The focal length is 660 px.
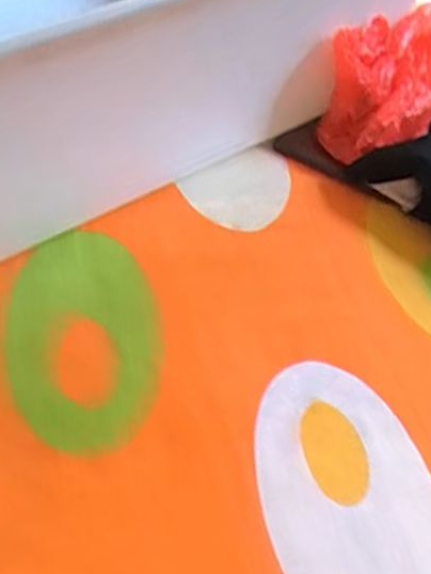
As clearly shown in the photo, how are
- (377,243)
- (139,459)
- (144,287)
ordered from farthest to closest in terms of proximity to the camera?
(377,243) > (144,287) > (139,459)

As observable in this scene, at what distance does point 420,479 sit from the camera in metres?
0.40

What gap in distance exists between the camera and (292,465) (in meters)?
0.40

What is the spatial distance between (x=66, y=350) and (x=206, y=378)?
93 millimetres

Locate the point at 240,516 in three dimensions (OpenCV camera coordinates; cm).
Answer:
(1.5, 13.4, 37.9)

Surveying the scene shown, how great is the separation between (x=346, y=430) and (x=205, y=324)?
0.12 m

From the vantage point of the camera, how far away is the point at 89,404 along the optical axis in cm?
41.4

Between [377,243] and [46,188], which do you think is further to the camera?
[377,243]

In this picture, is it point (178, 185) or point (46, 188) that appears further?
point (178, 185)

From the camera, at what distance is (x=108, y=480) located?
0.39 m

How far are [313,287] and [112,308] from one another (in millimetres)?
153

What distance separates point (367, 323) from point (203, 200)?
172mm

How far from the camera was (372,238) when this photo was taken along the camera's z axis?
54.6 centimetres

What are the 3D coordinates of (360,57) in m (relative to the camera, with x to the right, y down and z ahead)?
(0.121, -0.192, 0.561)

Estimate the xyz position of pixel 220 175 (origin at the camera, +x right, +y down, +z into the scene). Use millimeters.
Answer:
(4, -95, 567)

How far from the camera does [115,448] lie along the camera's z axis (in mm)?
400

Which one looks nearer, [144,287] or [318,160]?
[144,287]

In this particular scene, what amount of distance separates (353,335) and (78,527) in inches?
9.24

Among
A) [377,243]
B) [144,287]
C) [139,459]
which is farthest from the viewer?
[377,243]

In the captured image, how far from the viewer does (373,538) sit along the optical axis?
37.9 centimetres

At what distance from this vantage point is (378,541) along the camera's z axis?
0.38 metres

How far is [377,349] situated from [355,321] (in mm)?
27

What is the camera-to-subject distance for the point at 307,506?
389 millimetres
